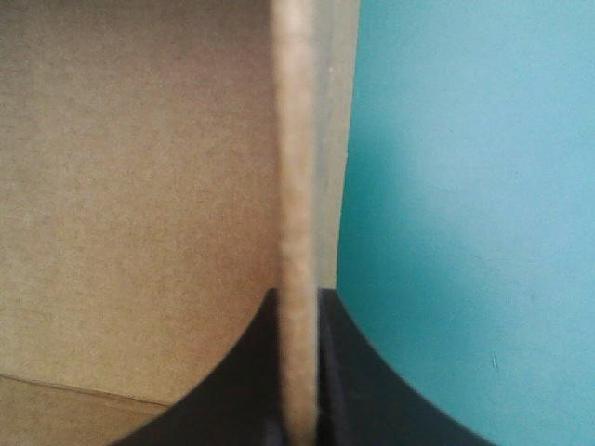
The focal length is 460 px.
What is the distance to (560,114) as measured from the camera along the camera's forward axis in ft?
0.77

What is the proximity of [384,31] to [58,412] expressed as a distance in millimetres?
240

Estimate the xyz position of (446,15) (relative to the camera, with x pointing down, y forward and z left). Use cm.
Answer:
(-10.2, 25.3, -8.2)

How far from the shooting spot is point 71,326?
17.2 cm

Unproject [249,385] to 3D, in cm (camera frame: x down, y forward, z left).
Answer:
(3.0, 7.5, 0.8)

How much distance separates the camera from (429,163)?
248mm

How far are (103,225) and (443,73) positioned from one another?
0.19 m

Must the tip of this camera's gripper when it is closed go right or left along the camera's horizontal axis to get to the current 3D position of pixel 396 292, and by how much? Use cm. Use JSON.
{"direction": "right", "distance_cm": 5.2}

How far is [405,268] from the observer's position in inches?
9.71

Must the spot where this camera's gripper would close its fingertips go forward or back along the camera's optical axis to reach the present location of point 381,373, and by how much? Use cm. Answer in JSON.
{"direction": "back", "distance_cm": 4.2}

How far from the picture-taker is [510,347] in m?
0.23

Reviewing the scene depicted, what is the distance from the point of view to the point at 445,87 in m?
0.25

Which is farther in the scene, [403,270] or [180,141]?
[403,270]

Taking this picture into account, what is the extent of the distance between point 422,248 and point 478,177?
4.7 cm

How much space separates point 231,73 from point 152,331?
95mm

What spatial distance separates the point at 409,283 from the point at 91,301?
0.510 ft

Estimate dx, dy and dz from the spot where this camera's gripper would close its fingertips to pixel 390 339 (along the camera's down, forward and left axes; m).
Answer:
(0.042, 0.123, -0.048)

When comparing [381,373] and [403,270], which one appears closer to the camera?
[381,373]

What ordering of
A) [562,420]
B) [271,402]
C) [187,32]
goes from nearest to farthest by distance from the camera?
[271,402] → [187,32] → [562,420]

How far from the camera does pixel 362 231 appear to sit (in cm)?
25.5

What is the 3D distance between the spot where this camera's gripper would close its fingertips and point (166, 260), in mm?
61

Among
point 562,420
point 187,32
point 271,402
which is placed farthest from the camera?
point 562,420

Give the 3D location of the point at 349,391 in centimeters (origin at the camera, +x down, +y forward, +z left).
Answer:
(3.1, 7.4, -0.8)

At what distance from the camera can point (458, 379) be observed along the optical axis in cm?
23.4

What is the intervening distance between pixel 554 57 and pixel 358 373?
0.22 meters

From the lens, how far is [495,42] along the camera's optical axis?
245 millimetres

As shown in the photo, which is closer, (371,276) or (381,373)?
(381,373)
